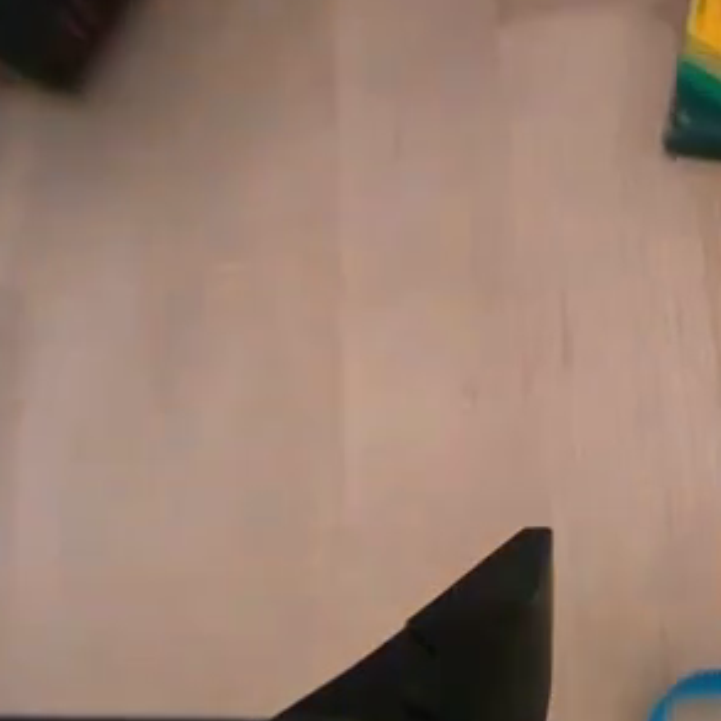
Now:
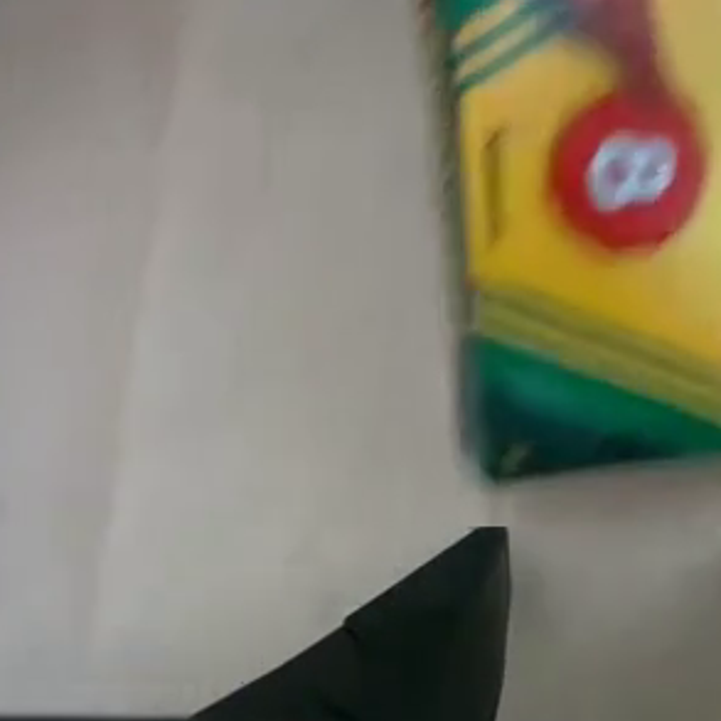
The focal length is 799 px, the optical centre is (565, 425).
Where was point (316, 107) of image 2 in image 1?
[434, 97]
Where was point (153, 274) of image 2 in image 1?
[348, 215]
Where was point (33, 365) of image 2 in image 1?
[286, 277]
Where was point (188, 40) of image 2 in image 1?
[345, 61]
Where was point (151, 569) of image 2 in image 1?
[375, 386]
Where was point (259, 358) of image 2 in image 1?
[420, 259]
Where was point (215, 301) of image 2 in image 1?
[389, 228]
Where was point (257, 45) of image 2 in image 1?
[390, 59]
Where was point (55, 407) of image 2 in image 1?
[303, 300]
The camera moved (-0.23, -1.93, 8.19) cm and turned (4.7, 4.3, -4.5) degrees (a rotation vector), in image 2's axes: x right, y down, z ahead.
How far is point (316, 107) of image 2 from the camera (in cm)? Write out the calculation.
Same point in image 1: (434, 97)
Lens distortion: small
Without the rotation = (434, 97) rotated by (-4.7, -4.3, 4.5) degrees = (400, 156)
Parallax in x = 400 - 316 = 84 px
Pixels from centre = 400 - 565 = -165 px
Depth = (focal length * move right - pixels from centre * move ahead) / parallax = (799 * (-0.23) - (-165) * 8.19) / 84 = (-183.77 - (-1351.35)) / 84 = 1167.58 / 84 = 13.9 cm
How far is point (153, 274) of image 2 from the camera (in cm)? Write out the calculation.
Same point in image 1: (348, 215)
Lens distortion: small
Without the rotation = (348, 215) rotated by (-4.7, -4.3, 4.5) degrees = (302, 261)
Parallax in x = 302 - 153 = 149 px
Pixels from centre = 302 - 565 = -263 px
Depth = (focal length * move right - pixels from centre * move ahead) / parallax = (799 * (-0.23) - (-263) * 8.19) / 149 = (-183.77 - (-2153.97)) / 149 = 1970.2 / 149 = 13.2 cm
